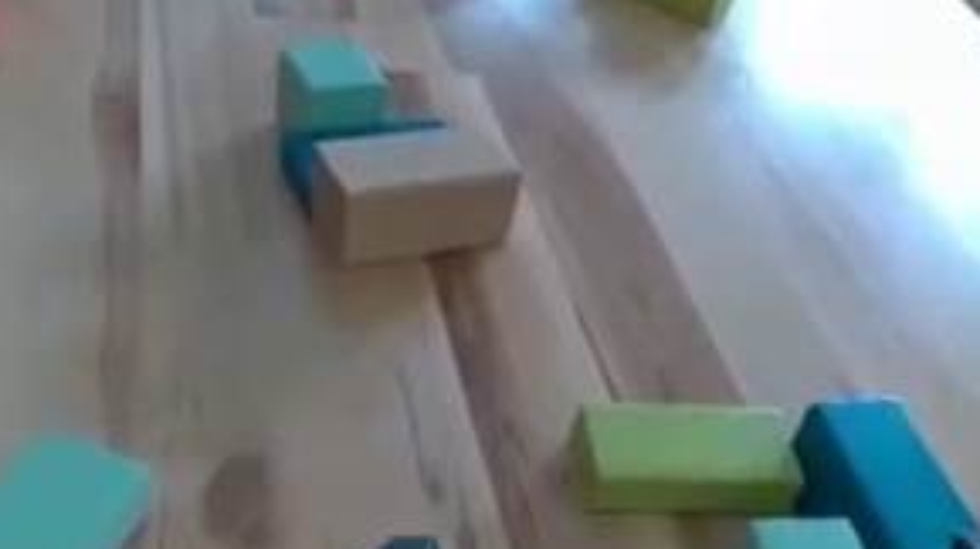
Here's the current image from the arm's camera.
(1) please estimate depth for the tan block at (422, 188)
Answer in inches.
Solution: The camera is 14 in from the tan block at (422, 188).
